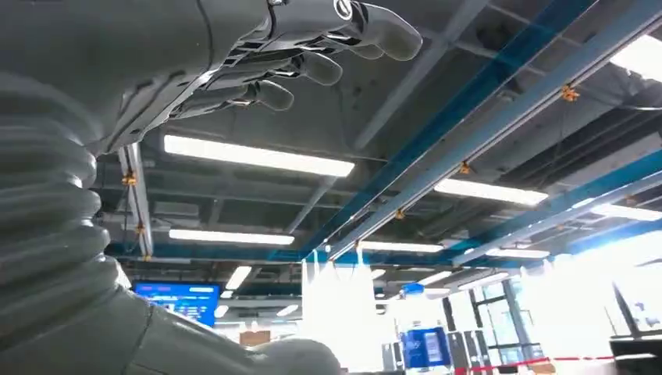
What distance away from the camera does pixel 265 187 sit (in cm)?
287.9
